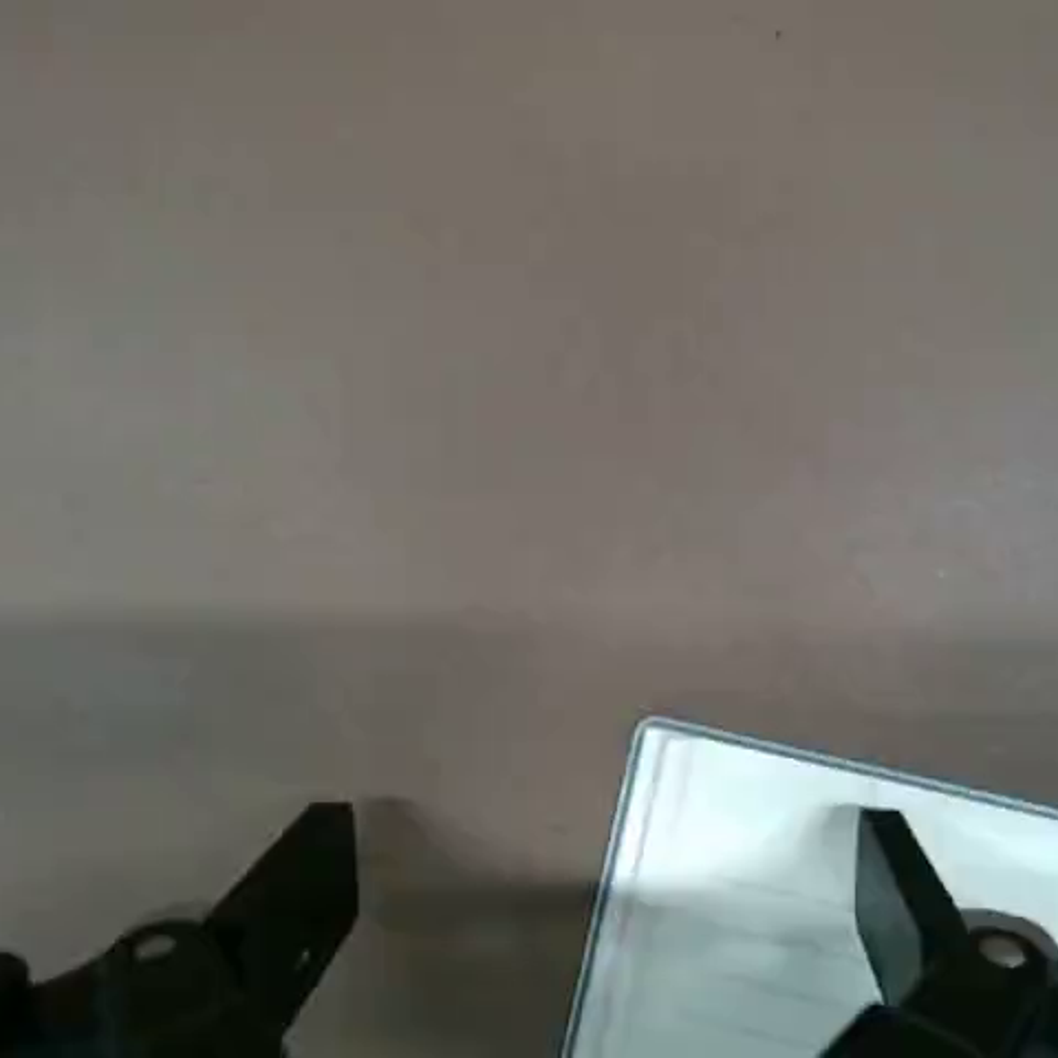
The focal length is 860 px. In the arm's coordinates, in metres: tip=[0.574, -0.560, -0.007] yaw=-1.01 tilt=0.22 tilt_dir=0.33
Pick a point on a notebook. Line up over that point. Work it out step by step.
Notebook: pixel (724, 953)
Spot straight below the gripper: (611, 818)
Gap right in the picture: about 0.019 m
Gap up in the picture: about -0.020 m
Picture right, in the arm's axes = (cos(yaw), sin(yaw)) = (cos(-1.01), sin(-1.01)) = (0.532, -0.847)
Picture up, in the arm's axes = (-sin(yaw), cos(yaw)) = (0.847, 0.532)
Move = gap right * picture right + gap up * picture up = 0.019 * (0.532, -0.847) + (-0.020) * (0.847, 0.532) = (-0.007, -0.027) m
Target = tip + move = (0.574, -0.560) + (-0.007, -0.027) = (0.567, -0.587) m
Distance to move = sqrt((-0.007)^2 + (-0.027)^2) = 0.028 m
Lined up before the move (within 0.02 m)? 0.028 >= 0.02, so no
